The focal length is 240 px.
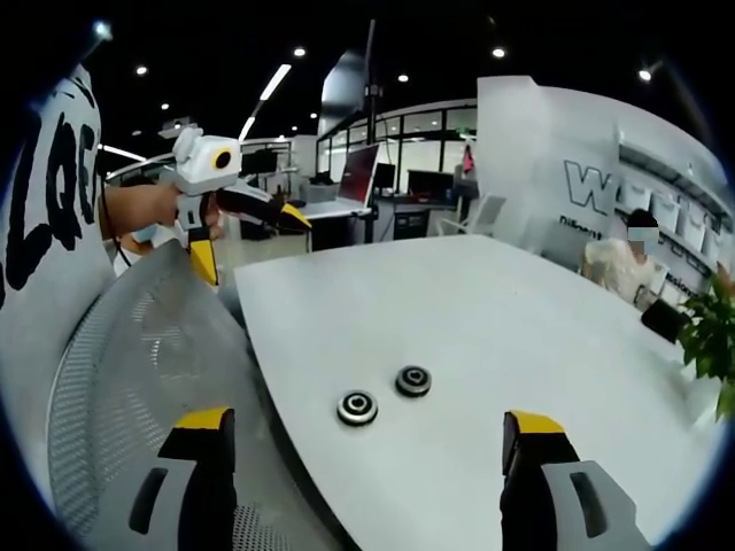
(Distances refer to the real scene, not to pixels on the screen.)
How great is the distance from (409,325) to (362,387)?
15.8cm

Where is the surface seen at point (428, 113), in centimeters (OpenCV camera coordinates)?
(82.0, -250.0, 262.5)

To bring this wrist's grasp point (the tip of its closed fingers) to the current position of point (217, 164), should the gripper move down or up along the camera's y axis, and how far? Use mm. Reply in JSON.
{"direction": "up", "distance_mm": 205}

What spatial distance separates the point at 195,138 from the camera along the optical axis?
0.177 m

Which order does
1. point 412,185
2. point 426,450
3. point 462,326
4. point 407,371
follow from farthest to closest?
point 412,185 → point 462,326 → point 407,371 → point 426,450

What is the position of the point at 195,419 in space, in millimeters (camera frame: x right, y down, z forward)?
(-78, 57, 77)

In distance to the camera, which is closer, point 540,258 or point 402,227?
point 540,258

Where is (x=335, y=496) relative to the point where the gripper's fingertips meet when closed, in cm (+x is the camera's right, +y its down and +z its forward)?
(-3.4, 11.8, 3.2)

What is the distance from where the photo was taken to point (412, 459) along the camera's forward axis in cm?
19.6

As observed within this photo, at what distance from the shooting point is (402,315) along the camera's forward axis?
0.432 m

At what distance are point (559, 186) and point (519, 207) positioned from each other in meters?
0.470

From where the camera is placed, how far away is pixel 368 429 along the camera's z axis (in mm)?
228

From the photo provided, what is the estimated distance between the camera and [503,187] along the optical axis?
1934 millimetres

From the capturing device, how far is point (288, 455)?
198 mm

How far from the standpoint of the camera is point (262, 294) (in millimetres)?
462

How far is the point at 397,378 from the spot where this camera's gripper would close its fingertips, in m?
0.157

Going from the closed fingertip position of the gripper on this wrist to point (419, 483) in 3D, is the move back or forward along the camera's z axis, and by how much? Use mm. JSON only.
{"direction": "forward", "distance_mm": 46}

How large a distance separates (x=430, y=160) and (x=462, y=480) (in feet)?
11.237

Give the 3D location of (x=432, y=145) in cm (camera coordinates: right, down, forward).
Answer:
(84.4, -199.7, 276.9)

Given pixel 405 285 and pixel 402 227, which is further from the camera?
pixel 402 227

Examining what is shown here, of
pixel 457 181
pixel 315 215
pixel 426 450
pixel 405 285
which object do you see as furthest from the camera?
pixel 457 181

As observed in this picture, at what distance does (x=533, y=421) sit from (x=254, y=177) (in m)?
3.196

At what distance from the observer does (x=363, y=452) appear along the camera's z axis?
0.203m

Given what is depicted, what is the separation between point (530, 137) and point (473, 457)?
2.549 m

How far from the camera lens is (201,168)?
0.618 ft

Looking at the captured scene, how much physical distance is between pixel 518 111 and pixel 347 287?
8.396 ft

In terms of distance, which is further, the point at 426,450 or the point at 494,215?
the point at 494,215
